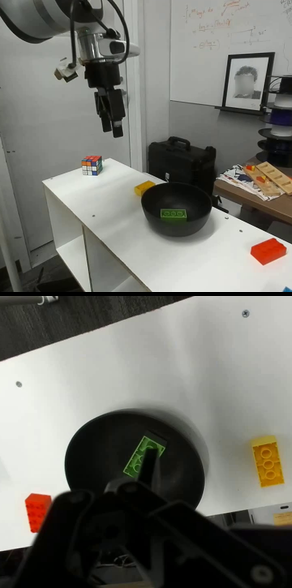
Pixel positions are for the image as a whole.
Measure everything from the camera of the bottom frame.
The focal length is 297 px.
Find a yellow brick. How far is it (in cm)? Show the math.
Position in the image: (267, 464)
Edges: (254, 464), (280, 458)
Size in pixels = sqrt((280 - 254)^2 + (464 - 458)^2) = 27 px
Physical size: about 3.3 cm
Depth = focal length * physical size / size in pixels = 297 * 3.3 / 27 = 36.3 cm
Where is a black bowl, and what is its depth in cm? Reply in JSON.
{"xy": [97, 446], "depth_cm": 39.5}
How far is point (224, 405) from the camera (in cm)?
37.5
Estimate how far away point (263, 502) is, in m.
0.423
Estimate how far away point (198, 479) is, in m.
0.355
